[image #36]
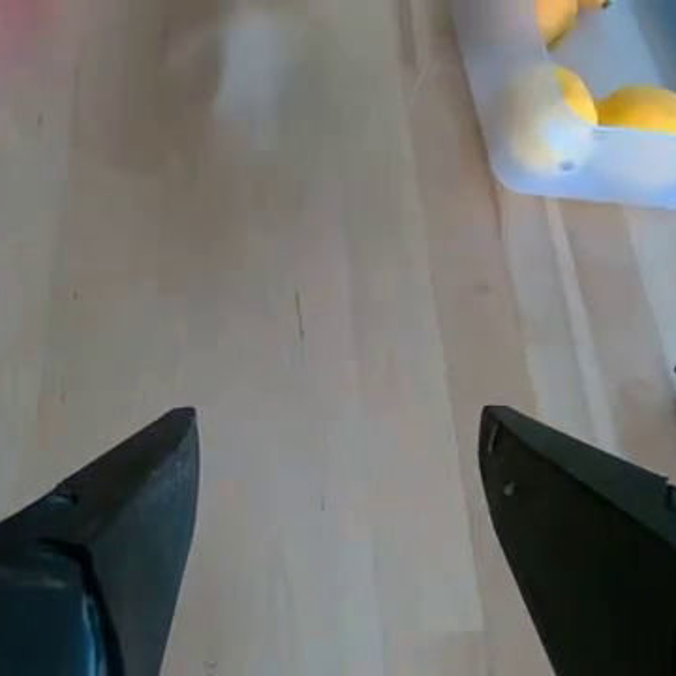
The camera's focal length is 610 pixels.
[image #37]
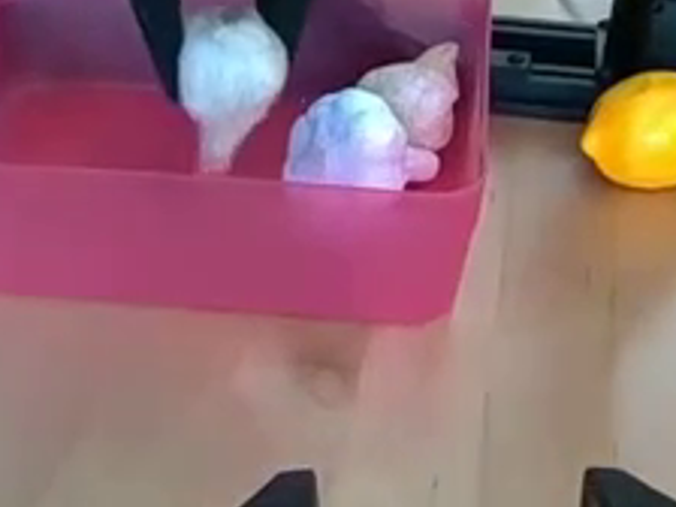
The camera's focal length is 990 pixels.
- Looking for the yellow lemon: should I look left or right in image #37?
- Right
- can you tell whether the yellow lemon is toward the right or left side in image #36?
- Right
